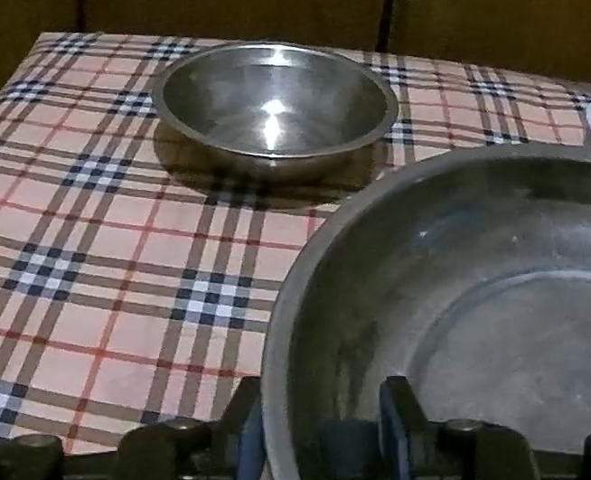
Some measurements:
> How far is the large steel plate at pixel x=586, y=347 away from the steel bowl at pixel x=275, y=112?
~35.9 centimetres
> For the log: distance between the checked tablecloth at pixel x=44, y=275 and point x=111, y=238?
~5.1 centimetres
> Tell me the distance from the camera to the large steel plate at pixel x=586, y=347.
~20.4 centimetres
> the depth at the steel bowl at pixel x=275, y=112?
~51.8 centimetres
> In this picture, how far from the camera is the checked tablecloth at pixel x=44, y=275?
~37.6 centimetres
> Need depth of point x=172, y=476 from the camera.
~9.1 centimetres
